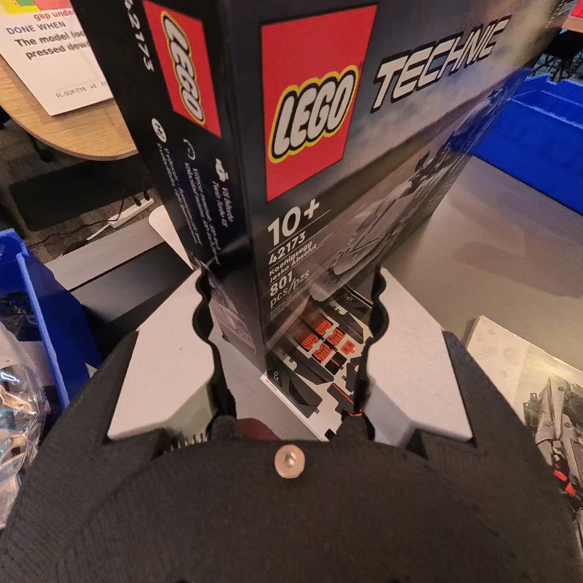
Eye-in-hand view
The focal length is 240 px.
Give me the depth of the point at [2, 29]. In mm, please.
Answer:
153 millimeters
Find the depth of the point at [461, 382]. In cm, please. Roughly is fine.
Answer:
7 centimeters
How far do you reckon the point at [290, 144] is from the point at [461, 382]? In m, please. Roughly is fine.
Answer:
0.08 meters
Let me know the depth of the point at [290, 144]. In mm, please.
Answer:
68 millimeters
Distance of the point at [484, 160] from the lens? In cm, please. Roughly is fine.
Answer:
51 centimeters
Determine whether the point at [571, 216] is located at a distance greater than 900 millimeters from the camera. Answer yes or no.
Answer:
no
